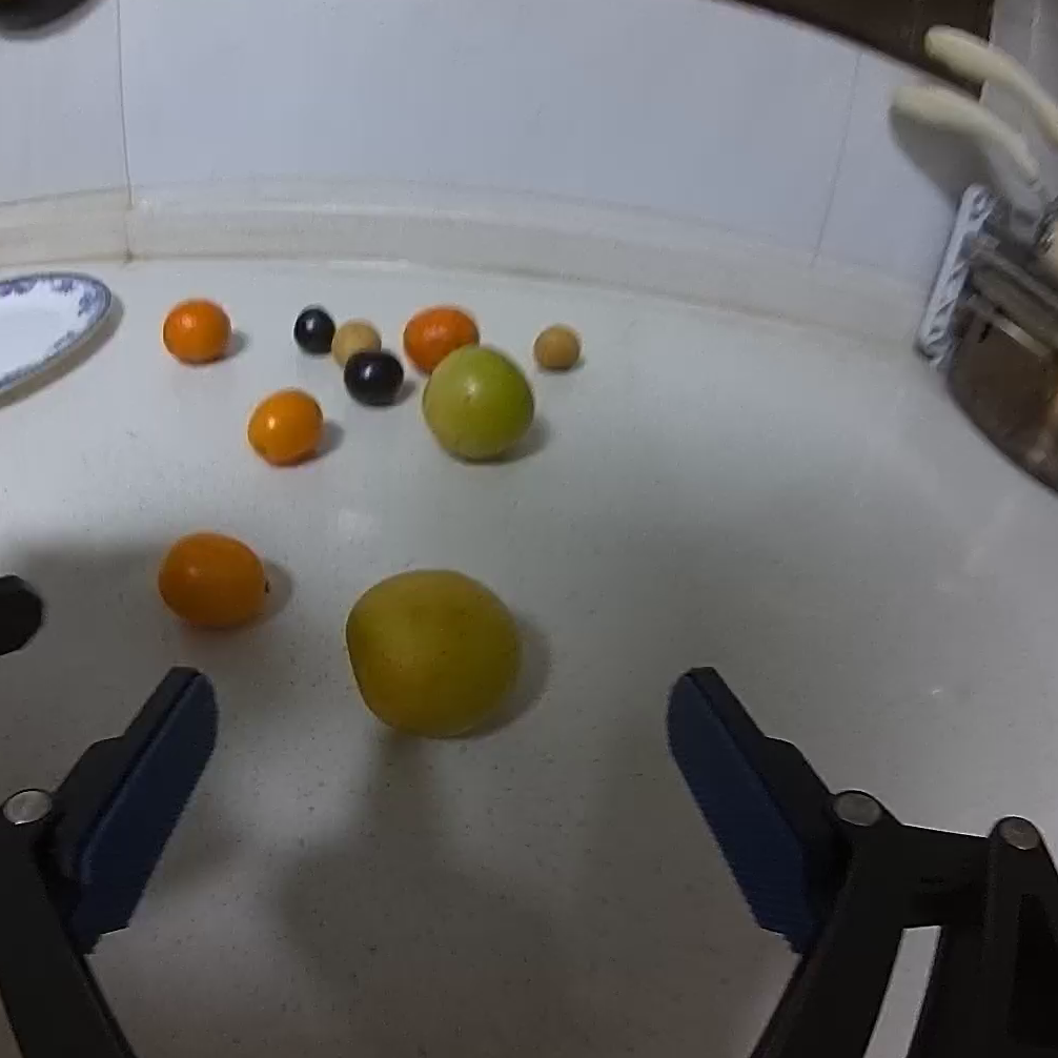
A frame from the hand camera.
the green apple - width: 5.0cm.
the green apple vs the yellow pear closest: The yellow pear.
